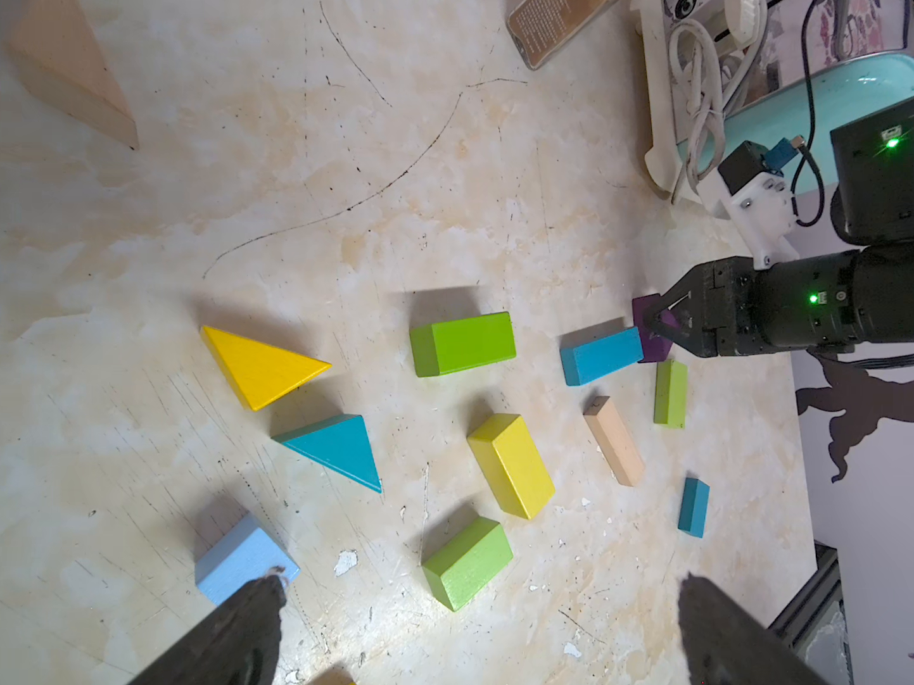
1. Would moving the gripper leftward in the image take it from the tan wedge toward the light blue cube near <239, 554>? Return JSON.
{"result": "no"}
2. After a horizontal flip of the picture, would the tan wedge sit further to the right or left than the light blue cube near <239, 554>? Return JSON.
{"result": "right"}
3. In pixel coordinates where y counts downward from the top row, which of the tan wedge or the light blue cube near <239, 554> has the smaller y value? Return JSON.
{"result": "the tan wedge"}
